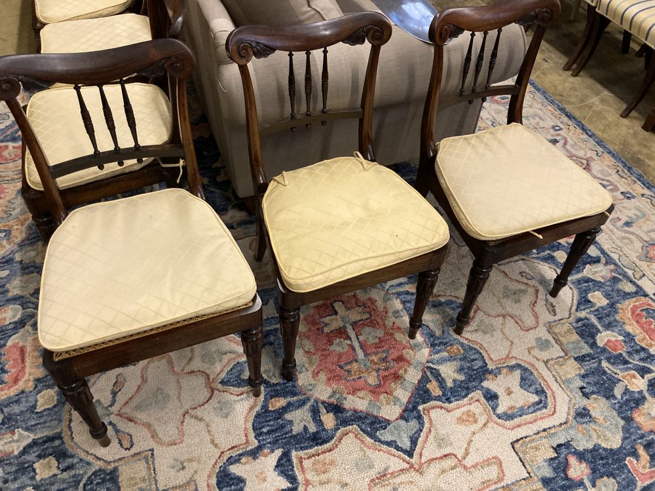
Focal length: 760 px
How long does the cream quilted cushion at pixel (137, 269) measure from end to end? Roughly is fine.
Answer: 0.4 metres
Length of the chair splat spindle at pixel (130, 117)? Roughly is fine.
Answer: 0.2 metres
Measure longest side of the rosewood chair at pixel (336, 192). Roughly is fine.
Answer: 0.8 metres
